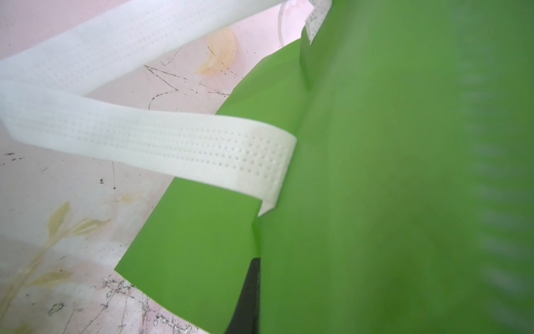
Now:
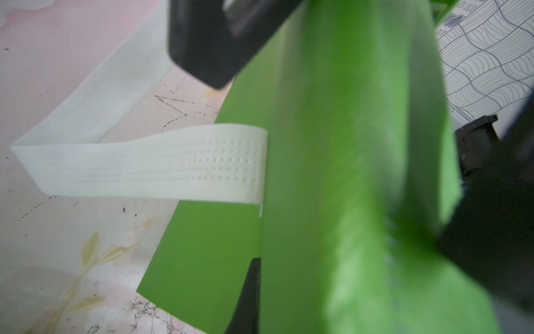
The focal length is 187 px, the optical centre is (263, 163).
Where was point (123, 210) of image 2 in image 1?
[101, 181]
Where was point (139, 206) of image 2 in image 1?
[119, 179]
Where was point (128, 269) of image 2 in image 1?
[102, 244]
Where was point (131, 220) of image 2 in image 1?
[109, 192]
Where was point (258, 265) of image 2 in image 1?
on the gripper
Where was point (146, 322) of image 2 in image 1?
[119, 301]
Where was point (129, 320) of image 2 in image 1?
[100, 299]
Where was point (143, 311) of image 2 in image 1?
[116, 290]
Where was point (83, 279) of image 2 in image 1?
[49, 252]
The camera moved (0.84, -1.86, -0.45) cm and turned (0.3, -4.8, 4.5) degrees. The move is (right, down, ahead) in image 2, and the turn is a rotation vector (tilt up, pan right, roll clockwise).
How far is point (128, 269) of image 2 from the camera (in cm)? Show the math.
Match in image 1: (102, 244)
Lens distortion: small, but non-square pixels can throw off triangulation
Estimated depth ≈ 19.8 cm
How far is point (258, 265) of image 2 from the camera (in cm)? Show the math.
Match in image 1: it moves with the camera, so can't triangulate
Estimated depth ≈ 8.7 cm
